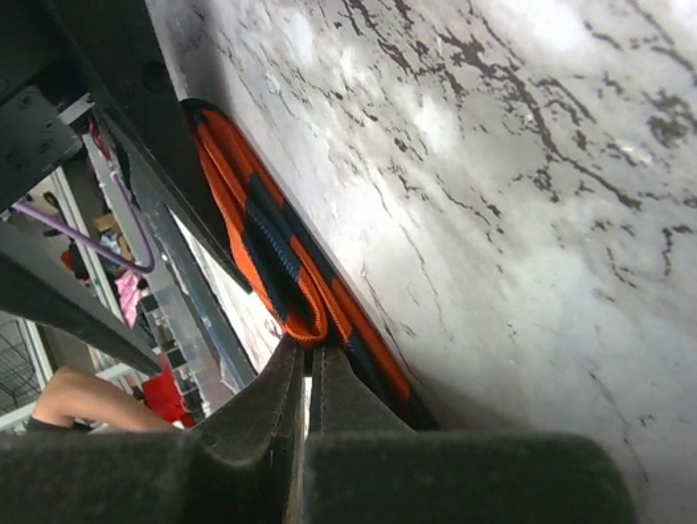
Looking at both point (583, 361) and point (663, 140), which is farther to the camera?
point (583, 361)

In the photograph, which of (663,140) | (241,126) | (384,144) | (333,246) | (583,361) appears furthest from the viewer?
(241,126)

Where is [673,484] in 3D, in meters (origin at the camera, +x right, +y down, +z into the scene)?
(0.041, 0.028, 0.066)

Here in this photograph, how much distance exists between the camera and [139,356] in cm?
16.4

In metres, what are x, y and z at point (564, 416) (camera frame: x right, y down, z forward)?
(0.033, 0.024, 0.079)

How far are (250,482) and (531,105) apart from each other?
0.051m

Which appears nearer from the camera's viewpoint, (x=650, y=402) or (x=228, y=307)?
(x=650, y=402)

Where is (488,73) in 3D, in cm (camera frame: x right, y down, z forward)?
(1.8, -2.4, 6.6)

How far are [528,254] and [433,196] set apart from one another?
20 millimetres

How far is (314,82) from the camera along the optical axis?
4.17 inches

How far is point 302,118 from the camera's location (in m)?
0.118

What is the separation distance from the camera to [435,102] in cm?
7.7

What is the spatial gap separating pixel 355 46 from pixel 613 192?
0.051 metres

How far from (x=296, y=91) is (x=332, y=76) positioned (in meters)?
0.018

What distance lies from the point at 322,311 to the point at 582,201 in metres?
0.079

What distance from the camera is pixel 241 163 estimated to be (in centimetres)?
15.4

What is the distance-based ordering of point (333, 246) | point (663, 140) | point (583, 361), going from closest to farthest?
point (663, 140), point (583, 361), point (333, 246)

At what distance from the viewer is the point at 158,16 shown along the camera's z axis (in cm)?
18.9

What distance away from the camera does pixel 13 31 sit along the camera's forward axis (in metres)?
0.121

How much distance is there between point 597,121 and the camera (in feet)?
0.182

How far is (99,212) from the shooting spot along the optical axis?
2512 millimetres

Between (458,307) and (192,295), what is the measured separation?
0.355 m

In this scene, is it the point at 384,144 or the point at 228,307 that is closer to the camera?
the point at 384,144
